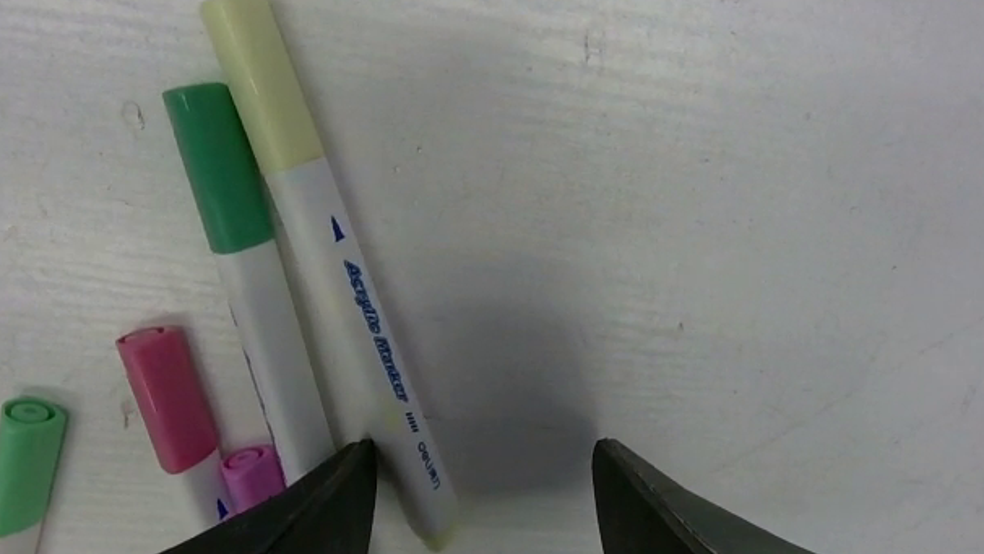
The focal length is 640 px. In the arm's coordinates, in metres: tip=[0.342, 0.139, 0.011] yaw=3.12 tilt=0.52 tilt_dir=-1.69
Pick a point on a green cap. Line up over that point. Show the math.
Green cap: at (221, 168)
Going straight down, the gripper lands at: (482, 421)
Error right in the picture ≈ -0.049 m
Error up in the picture ≈ 0.059 m
Picture right, in the arm's axes = (cos(yaw), sin(yaw)) = (cos(3.12), sin(3.12)) = (-1.000, 0.022)
Picture up, in the arm's axes = (-sin(yaw), cos(yaw)) = (-0.022, -1.000)
Move = error right × picture right + error up × picture up = -0.049 × (-1.000, 0.022) + 0.059 × (-0.022, -1.000) = (0.048, -0.060) m
Target = tip + move = (0.342, 0.139) + (0.048, -0.060) = (0.390, 0.079) m
Distance to move = √(0.048² + (-0.060)²) = 0.077 m
Lined up before the move (within 0.02 m)? 0.077 ≥ 0.02, so no
